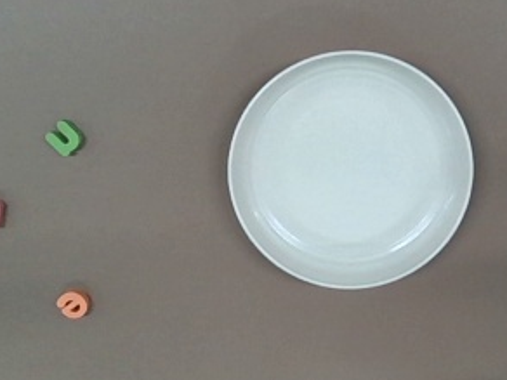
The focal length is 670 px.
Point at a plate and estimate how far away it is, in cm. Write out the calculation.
Location: (349, 160)
Opposite edges: (230, 180), (470, 158)
Size in pixels = √((470 − 230)² + (180 − 158)²) = 241 px
True size ≈ 19.7 cm
Distance from the camera = focal length × true size / size in pixels = 670 × 19.7 / 241 = 54.8 cm
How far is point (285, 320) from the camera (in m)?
0.610
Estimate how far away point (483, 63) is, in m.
0.543
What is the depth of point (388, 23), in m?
0.534
